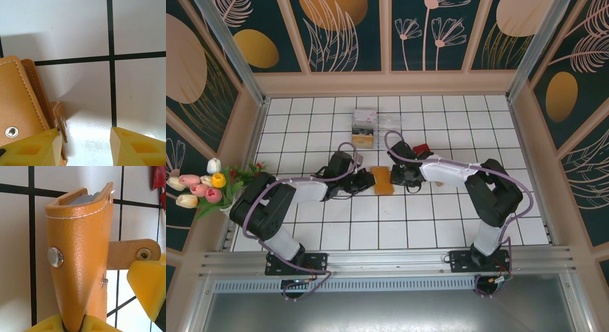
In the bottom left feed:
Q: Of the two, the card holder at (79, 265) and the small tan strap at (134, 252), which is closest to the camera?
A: The card holder.
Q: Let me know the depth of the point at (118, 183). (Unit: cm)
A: Approximately 18 centimeters.
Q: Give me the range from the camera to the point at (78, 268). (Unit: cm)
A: Approximately 7 centimeters.
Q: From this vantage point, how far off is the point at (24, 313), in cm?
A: Approximately 11 centimeters.
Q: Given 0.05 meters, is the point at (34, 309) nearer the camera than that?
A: No.
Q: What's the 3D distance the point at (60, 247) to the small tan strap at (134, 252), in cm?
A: Approximately 9 centimeters.
